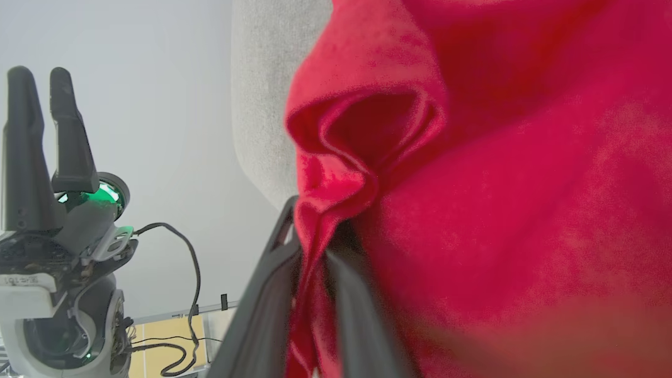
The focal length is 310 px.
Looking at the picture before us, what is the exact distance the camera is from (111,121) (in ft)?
1.974

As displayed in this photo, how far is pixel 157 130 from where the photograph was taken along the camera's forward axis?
64.2 centimetres

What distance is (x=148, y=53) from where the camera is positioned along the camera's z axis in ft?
1.902

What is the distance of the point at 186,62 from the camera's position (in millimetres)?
605

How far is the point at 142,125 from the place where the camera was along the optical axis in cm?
62.6

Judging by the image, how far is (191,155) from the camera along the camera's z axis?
2.248ft

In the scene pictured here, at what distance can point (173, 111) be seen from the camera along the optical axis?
63.7 centimetres

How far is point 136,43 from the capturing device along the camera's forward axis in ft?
1.860
